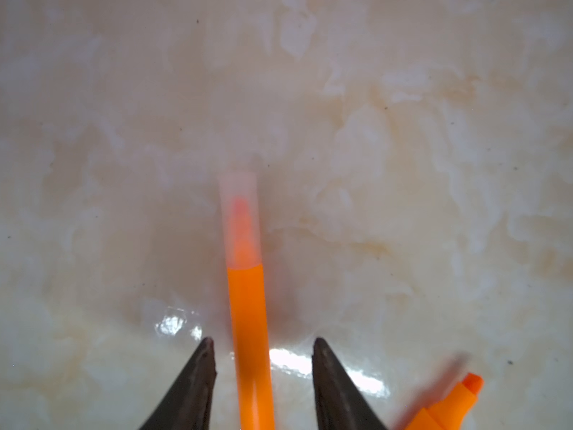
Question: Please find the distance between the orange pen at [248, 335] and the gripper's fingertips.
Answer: 0.8 cm

